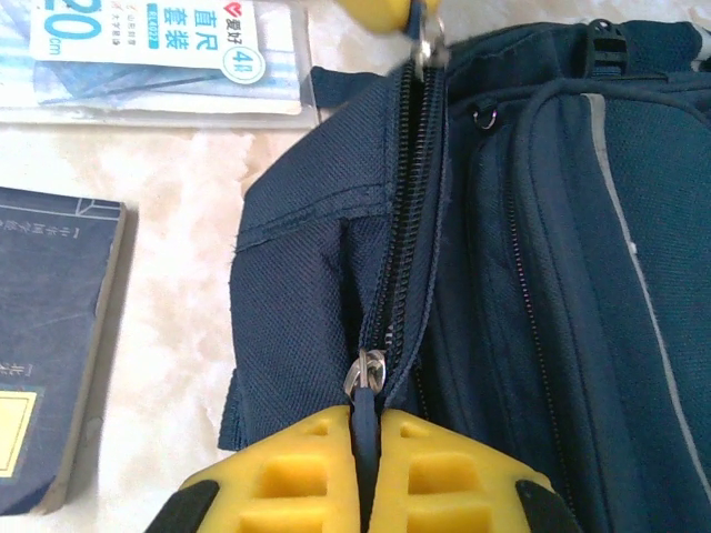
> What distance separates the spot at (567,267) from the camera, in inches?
Somewhere near 5.1 inches.
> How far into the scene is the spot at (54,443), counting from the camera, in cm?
About 16.5 centimeters.
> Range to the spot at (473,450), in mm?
The spot at (473,450) sits about 73 millimeters away.
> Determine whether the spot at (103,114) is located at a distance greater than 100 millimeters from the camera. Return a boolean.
True
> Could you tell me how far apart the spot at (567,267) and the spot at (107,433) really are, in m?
My estimate is 0.189 meters.
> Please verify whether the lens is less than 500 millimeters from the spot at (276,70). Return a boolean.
True
